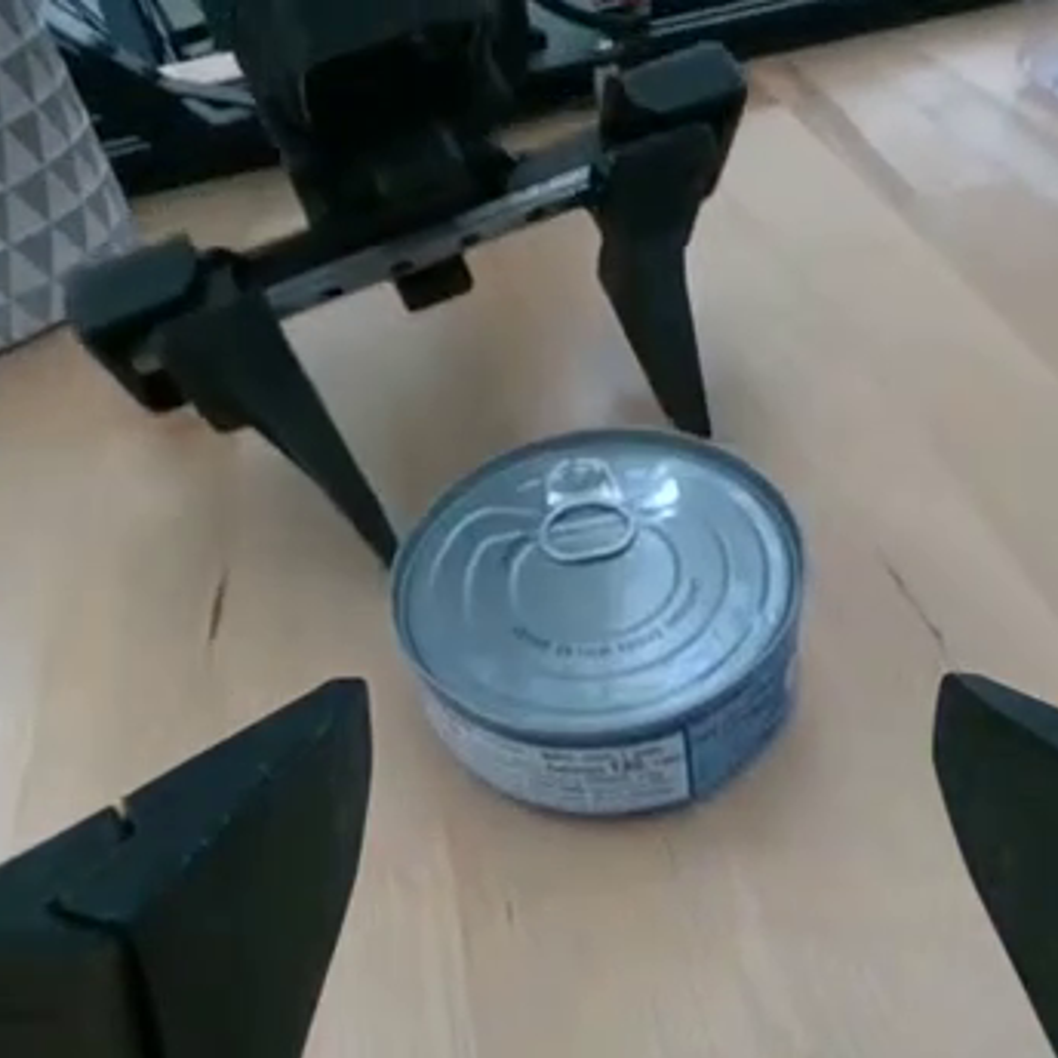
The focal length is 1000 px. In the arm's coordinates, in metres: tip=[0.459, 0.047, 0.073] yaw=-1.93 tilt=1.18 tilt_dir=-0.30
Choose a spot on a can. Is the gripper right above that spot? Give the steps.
Can: pixel (601, 616)
Where the gripper would land: (714, 1032)
Gap right in the picture ≈ -0.012 m
Gap up in the picture ≈ 0.062 m
Picture right, in the arm's axes = (cos(yaw), sin(yaw)) = (cos(-1.93), sin(-1.93)) = (-0.352, -0.936)
Picture up, in the arm's axes = (-sin(yaw), cos(yaw)) = (0.936, -0.352)
Move = gap right * picture right + gap up * picture up = -0.012 * (-0.352, -0.936) + 0.062 * (0.936, -0.352) = (0.062, -0.011) m
Target = tip + move = (0.459, 0.047) + (0.062, -0.011) = (0.521, 0.036) m
Distance to move = sqrt(0.062^2 + (-0.011)^2) = 0.063 m
Lined up (within 0.02 m)? 0.063 >= 0.02, so no
